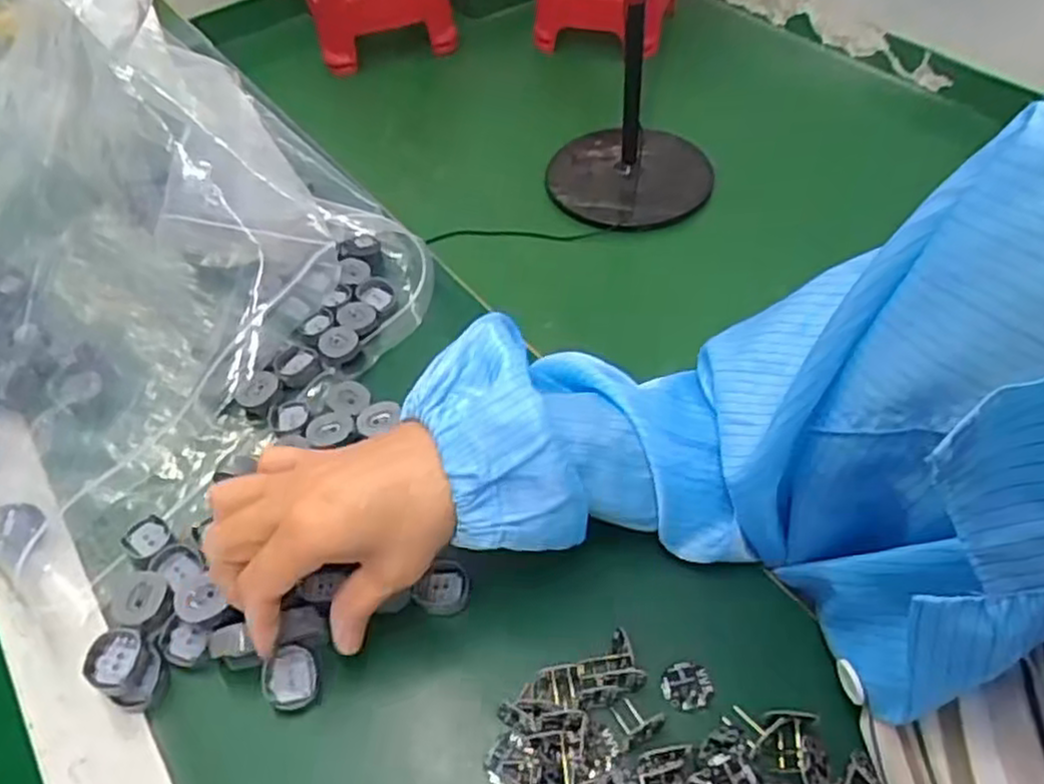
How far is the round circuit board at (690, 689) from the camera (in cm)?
37.4
